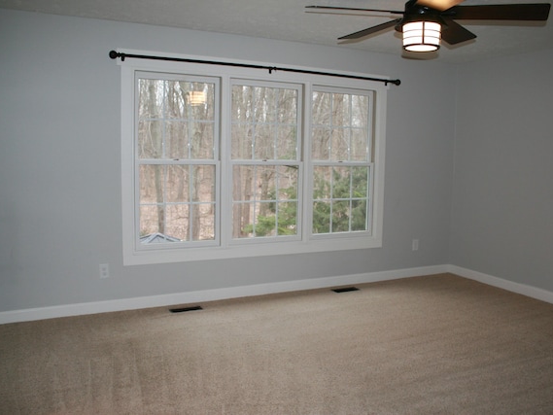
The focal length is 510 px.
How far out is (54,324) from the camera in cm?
401

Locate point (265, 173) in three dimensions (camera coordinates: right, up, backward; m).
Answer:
(-0.10, 0.33, -4.92)

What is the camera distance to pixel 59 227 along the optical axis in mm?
4107

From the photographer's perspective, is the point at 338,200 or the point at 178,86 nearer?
the point at 178,86

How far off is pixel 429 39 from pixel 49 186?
3.01 m

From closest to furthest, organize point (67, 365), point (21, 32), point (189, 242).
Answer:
point (67, 365) < point (21, 32) < point (189, 242)

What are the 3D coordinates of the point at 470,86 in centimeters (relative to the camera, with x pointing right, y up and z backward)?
(214, 134, -555)

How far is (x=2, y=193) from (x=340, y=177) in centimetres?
310

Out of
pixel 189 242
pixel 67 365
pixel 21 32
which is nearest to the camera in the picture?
pixel 67 365

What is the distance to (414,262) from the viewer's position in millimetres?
5711

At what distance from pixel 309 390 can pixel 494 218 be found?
3.34 m

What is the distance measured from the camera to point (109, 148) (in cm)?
421

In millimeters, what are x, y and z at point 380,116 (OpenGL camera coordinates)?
(1091, 958, -5309)

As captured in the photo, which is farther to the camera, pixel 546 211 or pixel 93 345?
pixel 546 211

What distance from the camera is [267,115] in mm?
4846

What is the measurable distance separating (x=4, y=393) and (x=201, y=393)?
110 cm

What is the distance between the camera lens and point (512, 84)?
5.09 metres

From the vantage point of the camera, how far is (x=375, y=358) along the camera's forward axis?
11.3 ft

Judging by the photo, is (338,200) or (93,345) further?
(338,200)

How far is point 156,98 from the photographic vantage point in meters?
4.41

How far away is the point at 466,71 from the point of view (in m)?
5.59

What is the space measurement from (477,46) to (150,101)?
305 cm

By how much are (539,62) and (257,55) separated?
8.88 feet
